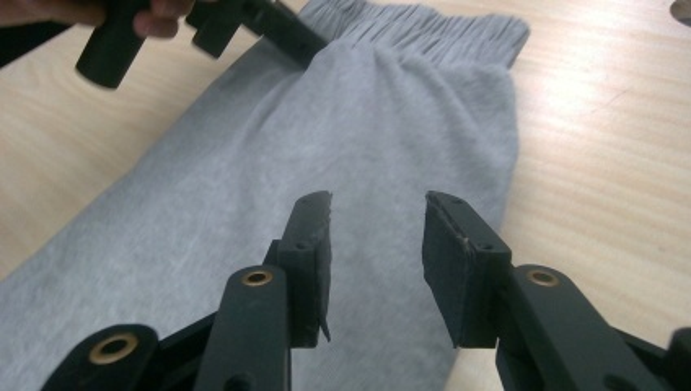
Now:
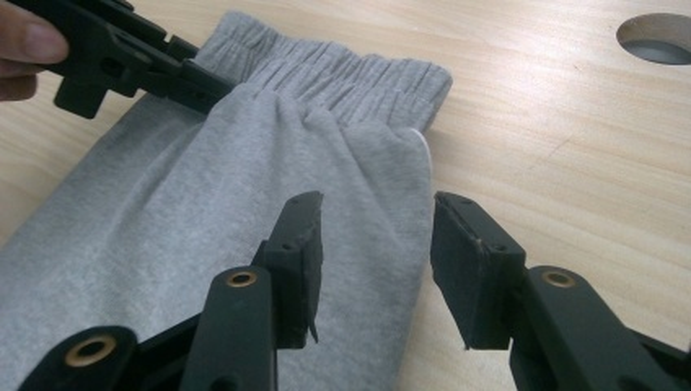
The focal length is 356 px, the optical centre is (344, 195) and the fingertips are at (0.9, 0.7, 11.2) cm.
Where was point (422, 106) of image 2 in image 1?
[505, 50]
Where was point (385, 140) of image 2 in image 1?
[476, 73]
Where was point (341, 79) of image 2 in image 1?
[429, 33]
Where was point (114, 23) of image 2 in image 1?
out of view
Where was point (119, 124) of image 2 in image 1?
[231, 69]
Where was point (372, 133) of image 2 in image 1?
[463, 68]
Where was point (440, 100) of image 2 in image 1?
[520, 47]
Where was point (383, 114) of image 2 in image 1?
[472, 56]
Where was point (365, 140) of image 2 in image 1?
[458, 74]
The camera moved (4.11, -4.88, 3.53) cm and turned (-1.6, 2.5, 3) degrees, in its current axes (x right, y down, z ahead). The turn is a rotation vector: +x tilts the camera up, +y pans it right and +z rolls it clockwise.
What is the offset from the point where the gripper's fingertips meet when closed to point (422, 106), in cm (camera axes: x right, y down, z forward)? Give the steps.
Same point in image 1: (505, 50)
Lens distortion: small
With the camera's turn undone = (505, 50) rotated by (1.6, -2.5, -3) degrees = (481, 33)
Shift in y = 33 - 106 = -73 px
Pixels from centre = 33 - 195 = -162 px
Depth = (focal length * move down - pixels from centre * move ahead) / shift = (356 * (-4.88) - (-162) * 3.53) / (-73) = (-1737.28 - (-571.86)) / (-73) = -1165.42 / (-73) = 16.0 cm
Right of the camera = (x - centre x) * depth / focal length = (422 - 344) * 16.0 / 356 = 3.5 cm
Down from the camera = (y - centre y) * depth / focal length = (106 - 195) * 16.0 / 356 = -4.0 cm
From the fingertips = (right, down, depth) - fingertips = (3.5, -4.0, 16.0) - (0.9, 0.7, 11.2) = (2.6, -4.7, 4.8) cm
Between the fingers? no
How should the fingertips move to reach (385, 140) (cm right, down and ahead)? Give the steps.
Same point in image 1: (476, 73)
Lens distortion: small
With the camera's turn undone = (476, 73) rotated by (1.6, -2.5, -3) degrees = (453, 57)
Shift in y = 57 - 140 = -83 px
Pixels from centre = 57 - 195 = -138 px
Depth = (focal length * move down - pixels from centre * move ahead) / shift = (356 * (-4.88) - (-138) * 3.53) / (-83) = (-1737.28 - (-487.14)) / (-83) = -1250.14 / (-83) = 15.1 cm
Right of the camera = (x - centre x) * depth / focal length = (385 - 344) * 15.1 / 356 = 1.7 cm
Down from the camera = (y - centre y) * depth / focal length = (140 - 195) * 15.1 / 356 = -2.3 cm
From the fingertips = (right, down, depth) - fingertips = (1.7, -2.3, 15.1) - (0.9, 0.7, 11.2) = (0.8, -3.0, 3.9) cm
Between the fingers? no
